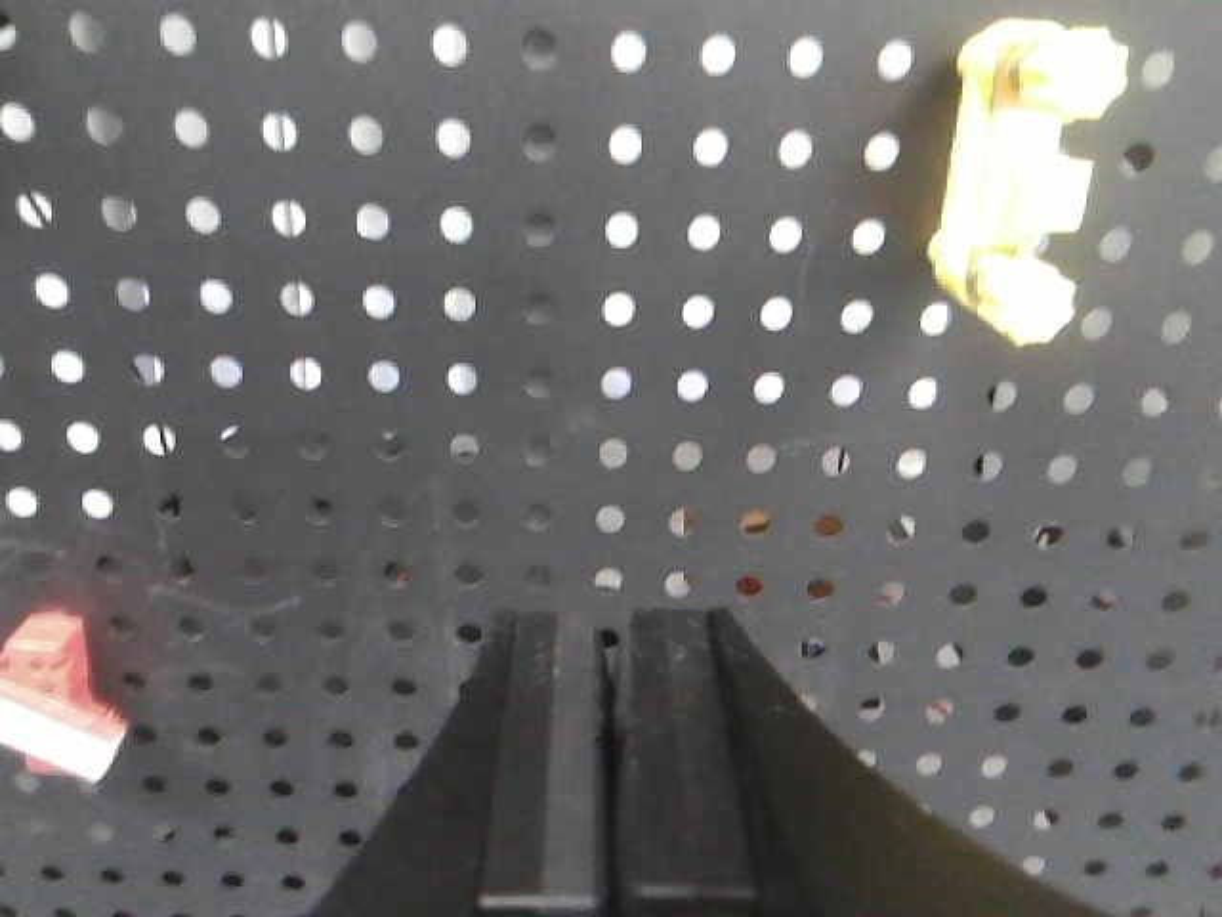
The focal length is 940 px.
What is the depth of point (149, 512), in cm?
20.9
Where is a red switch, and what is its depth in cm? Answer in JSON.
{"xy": [52, 692], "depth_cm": 21.8}
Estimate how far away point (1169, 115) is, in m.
0.177
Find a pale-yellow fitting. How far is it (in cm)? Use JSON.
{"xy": [1024, 174], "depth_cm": 15.9}
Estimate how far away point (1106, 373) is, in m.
0.194
